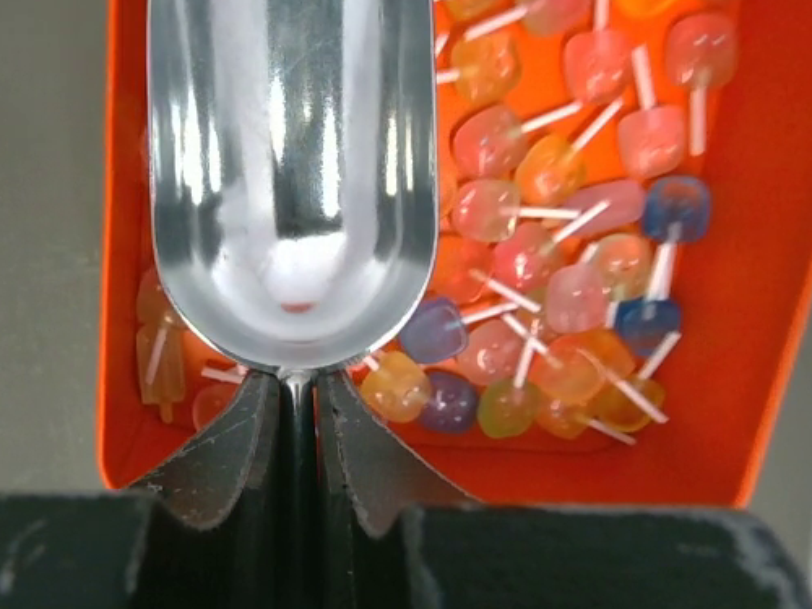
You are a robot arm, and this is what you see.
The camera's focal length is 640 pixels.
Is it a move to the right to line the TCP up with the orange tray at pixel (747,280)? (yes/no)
Yes
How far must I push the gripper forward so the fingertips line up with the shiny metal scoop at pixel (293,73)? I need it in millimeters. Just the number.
26
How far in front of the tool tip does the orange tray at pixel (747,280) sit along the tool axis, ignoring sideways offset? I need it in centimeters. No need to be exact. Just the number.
4
